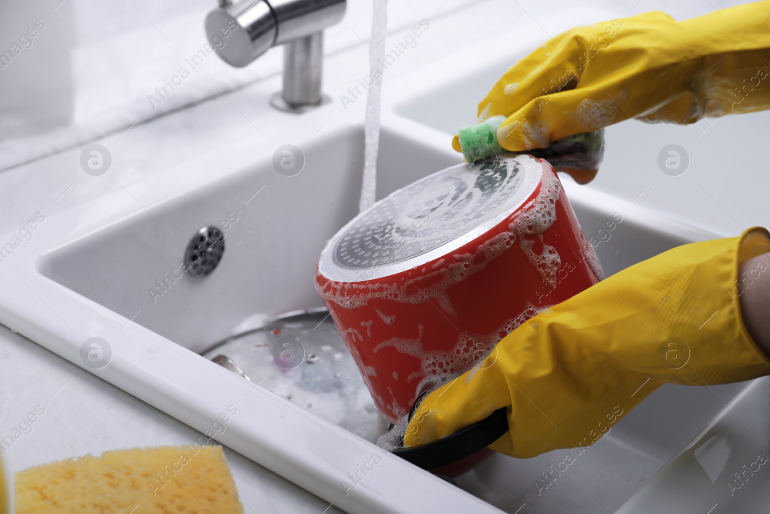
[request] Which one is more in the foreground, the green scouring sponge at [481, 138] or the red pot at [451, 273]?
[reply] The red pot.
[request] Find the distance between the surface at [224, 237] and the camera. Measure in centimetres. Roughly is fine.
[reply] 90 cm.
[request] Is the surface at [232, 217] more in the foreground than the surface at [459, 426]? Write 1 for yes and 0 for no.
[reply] 0
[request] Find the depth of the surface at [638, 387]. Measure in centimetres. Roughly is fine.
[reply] 64 cm.
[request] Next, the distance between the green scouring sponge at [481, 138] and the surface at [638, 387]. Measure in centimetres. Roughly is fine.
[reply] 22 cm.
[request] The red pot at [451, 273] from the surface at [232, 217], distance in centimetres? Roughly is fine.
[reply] 32 cm.
